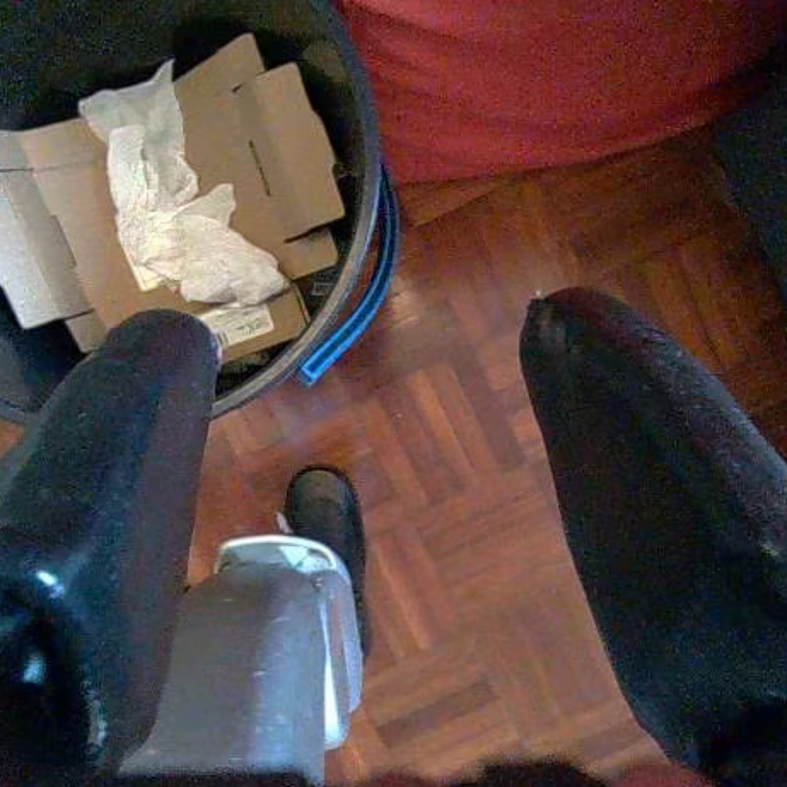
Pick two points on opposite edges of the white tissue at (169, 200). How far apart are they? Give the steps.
Physical size ~ 16.0 cm
Endpoints: (112, 91), (222, 301)
Apparent size = sqrt((222 - 112)**2 + (301 - 91)**2) = 237 px
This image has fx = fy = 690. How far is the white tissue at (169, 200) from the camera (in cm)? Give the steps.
Distance = focal length * physical size / apparent size = 690 * 16.0 / 237 = 46.6 cm
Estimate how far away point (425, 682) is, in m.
0.65
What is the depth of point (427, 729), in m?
0.66
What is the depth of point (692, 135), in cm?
61.5
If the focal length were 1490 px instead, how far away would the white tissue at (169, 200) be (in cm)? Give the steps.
Distance = focal length * physical size / apparent size = 1490 * 16.0 / 237 = 100.6 cm
